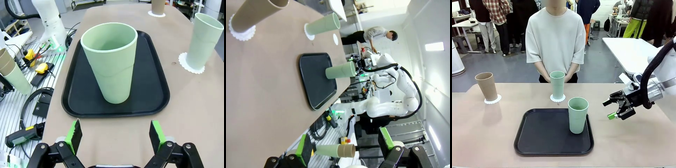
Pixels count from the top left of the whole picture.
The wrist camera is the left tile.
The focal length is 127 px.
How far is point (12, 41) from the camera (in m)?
0.80
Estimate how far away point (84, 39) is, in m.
0.19
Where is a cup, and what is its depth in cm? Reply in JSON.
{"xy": [112, 60], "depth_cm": 16.9}
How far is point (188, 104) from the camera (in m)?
0.27
